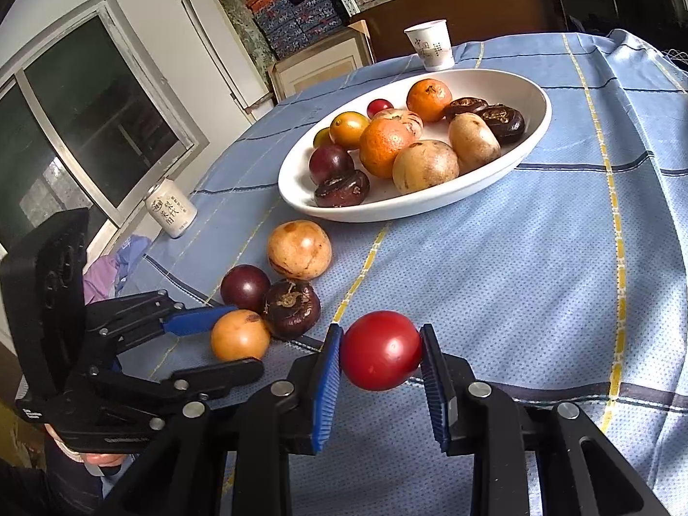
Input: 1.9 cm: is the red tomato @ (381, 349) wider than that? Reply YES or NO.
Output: YES
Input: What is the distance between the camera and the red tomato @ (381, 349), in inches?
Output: Approximately 4.0 in
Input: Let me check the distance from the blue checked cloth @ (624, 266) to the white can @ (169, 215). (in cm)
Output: Approximately 52.8 cm
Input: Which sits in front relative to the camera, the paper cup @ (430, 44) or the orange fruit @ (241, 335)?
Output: The orange fruit
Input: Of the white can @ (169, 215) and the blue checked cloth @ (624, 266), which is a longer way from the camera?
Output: The white can
